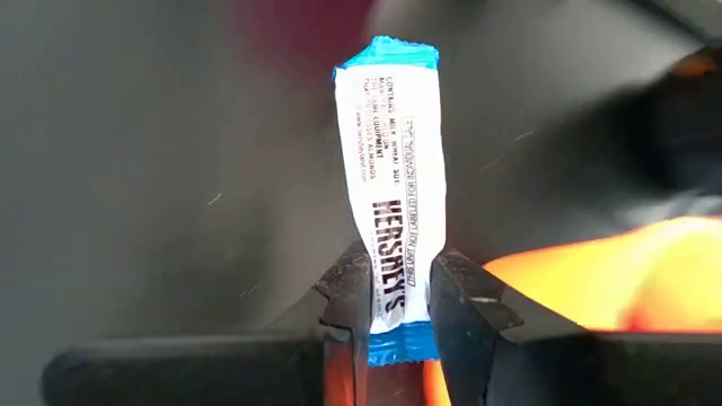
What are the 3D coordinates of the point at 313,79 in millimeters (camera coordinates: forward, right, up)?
(250, -32, 82)

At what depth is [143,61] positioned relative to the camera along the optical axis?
213mm

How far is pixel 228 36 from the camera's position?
0.765 ft

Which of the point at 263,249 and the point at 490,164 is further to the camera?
the point at 490,164

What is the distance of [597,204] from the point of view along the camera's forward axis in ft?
1.080

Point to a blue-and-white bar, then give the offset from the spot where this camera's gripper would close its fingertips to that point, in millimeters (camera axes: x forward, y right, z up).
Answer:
(390,181), offset (-11, -2, 23)

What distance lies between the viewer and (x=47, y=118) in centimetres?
19.2

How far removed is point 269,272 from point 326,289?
0.154m

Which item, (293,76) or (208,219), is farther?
(293,76)

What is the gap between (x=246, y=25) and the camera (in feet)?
0.783

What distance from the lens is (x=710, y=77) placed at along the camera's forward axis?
1.037 ft

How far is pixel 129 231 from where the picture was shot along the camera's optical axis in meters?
0.197

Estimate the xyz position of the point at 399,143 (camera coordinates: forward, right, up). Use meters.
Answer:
(0.097, 0.011, 0.015)

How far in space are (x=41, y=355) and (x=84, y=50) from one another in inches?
6.36

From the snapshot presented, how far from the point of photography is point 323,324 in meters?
0.061

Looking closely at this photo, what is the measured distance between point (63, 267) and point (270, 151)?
0.123 m

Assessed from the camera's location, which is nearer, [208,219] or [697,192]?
[208,219]

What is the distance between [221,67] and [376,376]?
21.8cm
